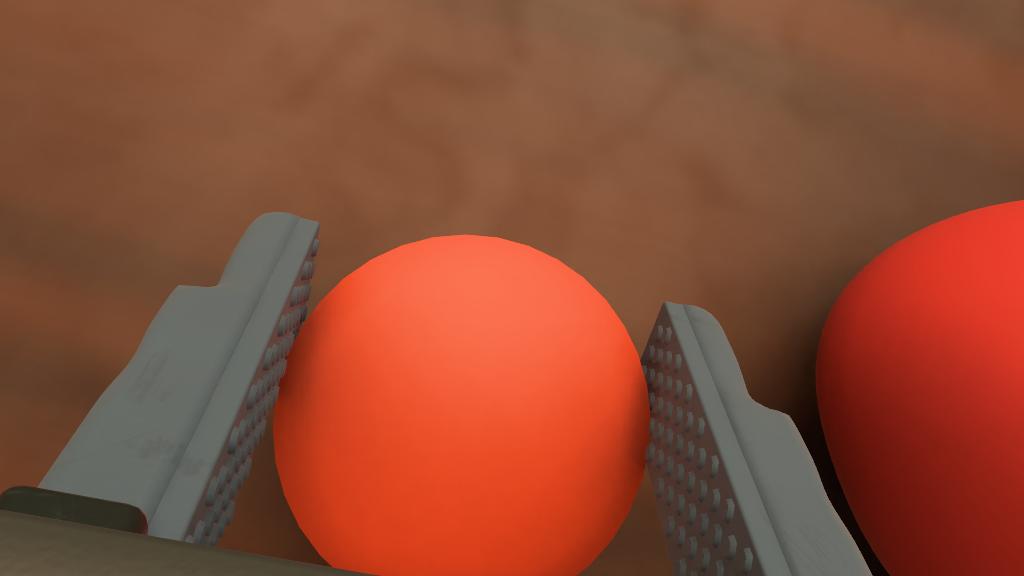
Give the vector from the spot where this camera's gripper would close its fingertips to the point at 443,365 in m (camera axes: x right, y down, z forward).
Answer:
(-0.005, 0.008, -0.018)

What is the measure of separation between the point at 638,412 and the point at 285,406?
5.6cm

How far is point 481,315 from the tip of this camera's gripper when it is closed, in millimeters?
17

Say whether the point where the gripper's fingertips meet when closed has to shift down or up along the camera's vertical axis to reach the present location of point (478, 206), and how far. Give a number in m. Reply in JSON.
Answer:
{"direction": "up", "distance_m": 0.023}

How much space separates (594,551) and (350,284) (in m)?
0.06

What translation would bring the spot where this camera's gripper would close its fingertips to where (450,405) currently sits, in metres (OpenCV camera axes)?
(-0.004, 0.014, -0.019)

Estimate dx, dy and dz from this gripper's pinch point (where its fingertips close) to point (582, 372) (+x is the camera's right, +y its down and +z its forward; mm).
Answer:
(16, 9, -15)

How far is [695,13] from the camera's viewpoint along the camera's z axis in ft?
0.70

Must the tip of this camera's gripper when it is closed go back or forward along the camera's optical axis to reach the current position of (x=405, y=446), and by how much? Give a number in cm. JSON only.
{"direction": "back", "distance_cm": 2.0}

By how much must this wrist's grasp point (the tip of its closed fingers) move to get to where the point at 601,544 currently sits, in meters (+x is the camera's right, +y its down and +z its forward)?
(0.019, 0.037, -0.013)

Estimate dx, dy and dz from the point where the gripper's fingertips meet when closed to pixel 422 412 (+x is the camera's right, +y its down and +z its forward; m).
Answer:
(-0.009, 0.015, -0.019)

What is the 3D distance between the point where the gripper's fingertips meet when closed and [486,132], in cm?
6.4

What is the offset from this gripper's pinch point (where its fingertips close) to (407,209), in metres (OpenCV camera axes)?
(-0.019, -0.022, 0.046)

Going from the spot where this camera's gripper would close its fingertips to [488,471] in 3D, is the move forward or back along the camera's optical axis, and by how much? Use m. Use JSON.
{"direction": "back", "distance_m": 0.019}

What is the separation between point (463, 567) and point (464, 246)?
0.162 feet

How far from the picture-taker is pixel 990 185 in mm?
226

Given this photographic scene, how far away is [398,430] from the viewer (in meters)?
0.13

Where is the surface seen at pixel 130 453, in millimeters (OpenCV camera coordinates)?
(-37, 16, 86)

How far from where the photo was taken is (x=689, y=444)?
12.4cm

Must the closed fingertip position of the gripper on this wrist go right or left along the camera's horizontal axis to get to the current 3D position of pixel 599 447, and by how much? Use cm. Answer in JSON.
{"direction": "right", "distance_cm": 1.9}
